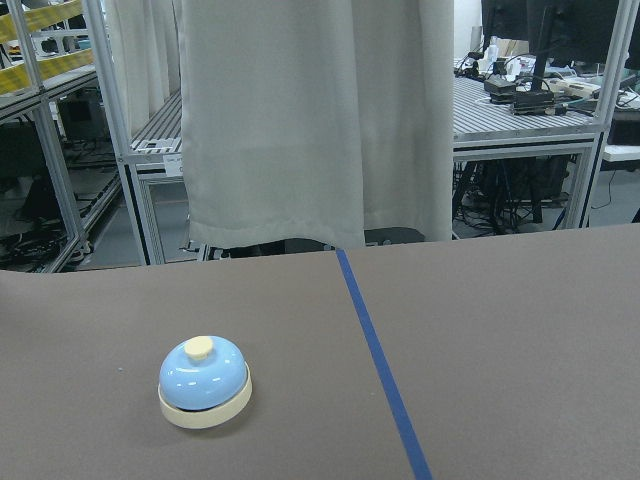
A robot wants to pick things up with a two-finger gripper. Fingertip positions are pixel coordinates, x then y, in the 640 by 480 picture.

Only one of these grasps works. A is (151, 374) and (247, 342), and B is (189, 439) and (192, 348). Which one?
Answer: B

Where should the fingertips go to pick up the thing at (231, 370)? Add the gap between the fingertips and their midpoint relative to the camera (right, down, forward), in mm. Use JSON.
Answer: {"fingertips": [[151, 402], [253, 363]], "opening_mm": 74, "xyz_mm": [-82, 100, 331]}

